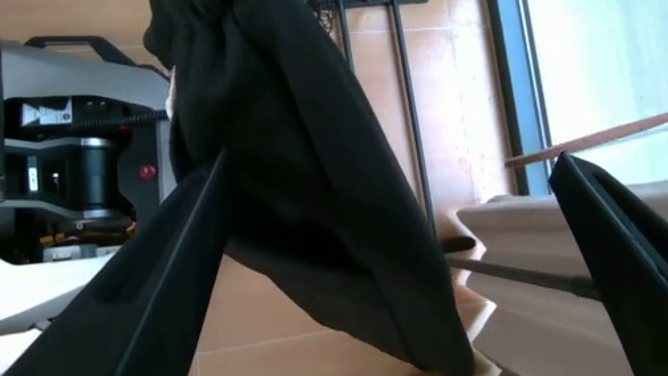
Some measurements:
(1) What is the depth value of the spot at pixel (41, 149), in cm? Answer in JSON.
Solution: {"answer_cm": 93.1}
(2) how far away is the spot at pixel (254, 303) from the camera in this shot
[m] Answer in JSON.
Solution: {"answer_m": 1.191}
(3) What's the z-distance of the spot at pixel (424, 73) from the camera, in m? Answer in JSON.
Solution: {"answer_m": 1.217}
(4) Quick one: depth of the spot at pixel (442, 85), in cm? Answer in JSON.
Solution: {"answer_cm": 122.0}
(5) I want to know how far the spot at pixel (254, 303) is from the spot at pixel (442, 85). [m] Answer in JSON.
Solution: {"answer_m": 0.813}
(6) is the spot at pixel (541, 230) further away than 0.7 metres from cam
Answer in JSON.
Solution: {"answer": true}
